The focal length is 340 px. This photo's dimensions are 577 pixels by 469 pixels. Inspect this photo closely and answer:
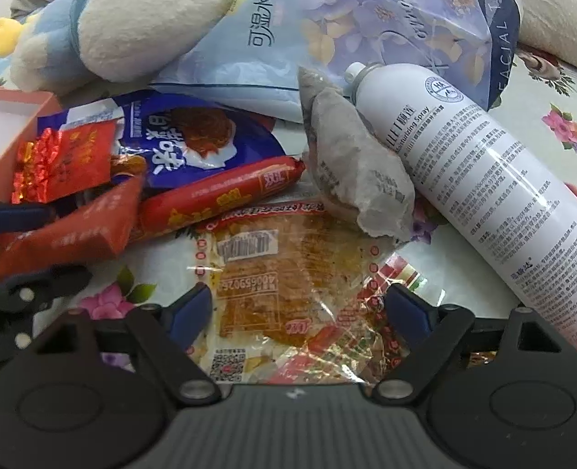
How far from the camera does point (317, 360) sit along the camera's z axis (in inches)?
5.68

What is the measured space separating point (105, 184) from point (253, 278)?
0.10 metres

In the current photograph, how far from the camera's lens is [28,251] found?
0.467ft

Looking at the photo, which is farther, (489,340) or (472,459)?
(489,340)

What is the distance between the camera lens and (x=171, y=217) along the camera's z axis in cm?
17.1

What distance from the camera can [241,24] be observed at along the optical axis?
0.616ft

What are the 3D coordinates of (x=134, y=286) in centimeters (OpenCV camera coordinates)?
(-8.2, 2.9, 16.6)

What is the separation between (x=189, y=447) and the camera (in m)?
0.04

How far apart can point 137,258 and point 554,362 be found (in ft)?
0.61

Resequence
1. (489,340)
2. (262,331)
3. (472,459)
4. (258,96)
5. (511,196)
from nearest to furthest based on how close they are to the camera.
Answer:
(472,459) < (489,340) < (511,196) < (262,331) < (258,96)

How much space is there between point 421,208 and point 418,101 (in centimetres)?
6.1

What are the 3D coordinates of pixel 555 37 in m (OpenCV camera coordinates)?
(0.299, -0.214, 0.237)

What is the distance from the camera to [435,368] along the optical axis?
6.3 centimetres

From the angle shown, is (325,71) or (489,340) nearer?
(489,340)

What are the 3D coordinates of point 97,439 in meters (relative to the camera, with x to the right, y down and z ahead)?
(-0.031, 0.034, 0.041)

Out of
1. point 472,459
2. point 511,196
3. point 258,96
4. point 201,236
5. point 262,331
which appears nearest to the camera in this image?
point 472,459

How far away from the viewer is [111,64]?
184 millimetres

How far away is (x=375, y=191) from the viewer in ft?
0.38

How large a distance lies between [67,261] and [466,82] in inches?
9.67

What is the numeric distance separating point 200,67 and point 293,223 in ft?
0.39

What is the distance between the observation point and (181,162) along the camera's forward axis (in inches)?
7.54

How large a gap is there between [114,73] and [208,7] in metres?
0.08
